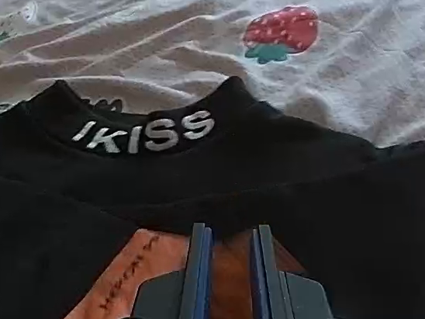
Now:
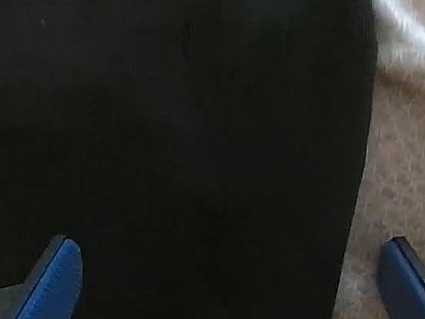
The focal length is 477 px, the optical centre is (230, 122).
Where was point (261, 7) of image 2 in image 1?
out of view
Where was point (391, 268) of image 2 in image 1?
on the gripper
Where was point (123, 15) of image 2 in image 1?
out of view
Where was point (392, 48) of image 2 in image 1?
out of view
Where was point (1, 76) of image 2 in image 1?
out of view
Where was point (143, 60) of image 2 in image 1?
out of view
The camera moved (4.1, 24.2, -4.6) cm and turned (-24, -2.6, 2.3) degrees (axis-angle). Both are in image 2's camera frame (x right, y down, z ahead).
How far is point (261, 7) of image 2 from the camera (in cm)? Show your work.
Same point in image 1: out of view, so can't triangulate
Estimated depth ≈ 12.9 cm
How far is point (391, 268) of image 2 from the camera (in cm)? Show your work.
Same point in image 1: it moves with the camera, so can't triangulate
Estimated depth ≈ 9.9 cm
